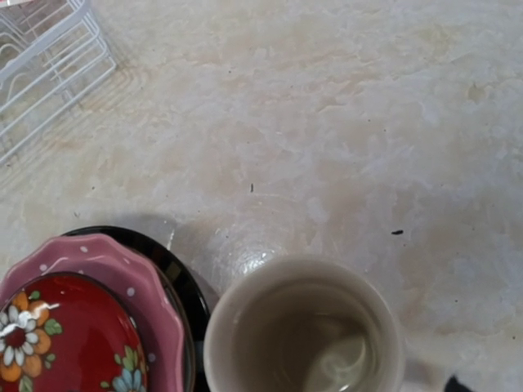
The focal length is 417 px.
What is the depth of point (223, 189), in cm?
37.6
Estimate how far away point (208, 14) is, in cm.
46.8
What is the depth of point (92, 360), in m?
0.280
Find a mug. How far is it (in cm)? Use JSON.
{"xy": [302, 328], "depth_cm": 30.7}
